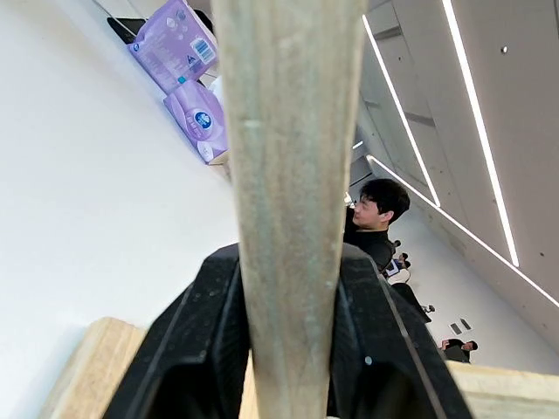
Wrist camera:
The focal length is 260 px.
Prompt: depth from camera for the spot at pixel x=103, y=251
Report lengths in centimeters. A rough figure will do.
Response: 19 centimetres

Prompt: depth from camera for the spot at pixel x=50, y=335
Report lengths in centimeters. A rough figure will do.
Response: 14 centimetres

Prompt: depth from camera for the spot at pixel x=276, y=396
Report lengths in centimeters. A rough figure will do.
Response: 7 centimetres

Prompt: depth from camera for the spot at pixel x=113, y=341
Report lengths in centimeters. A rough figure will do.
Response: 14 centimetres

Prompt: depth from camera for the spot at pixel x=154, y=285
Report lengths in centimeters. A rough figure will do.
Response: 21 centimetres

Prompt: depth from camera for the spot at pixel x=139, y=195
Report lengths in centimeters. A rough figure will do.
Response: 26 centimetres

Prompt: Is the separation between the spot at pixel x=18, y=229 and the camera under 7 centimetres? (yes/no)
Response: no

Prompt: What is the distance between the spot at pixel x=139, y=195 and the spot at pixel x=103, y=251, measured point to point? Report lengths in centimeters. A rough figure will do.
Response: 8 centimetres

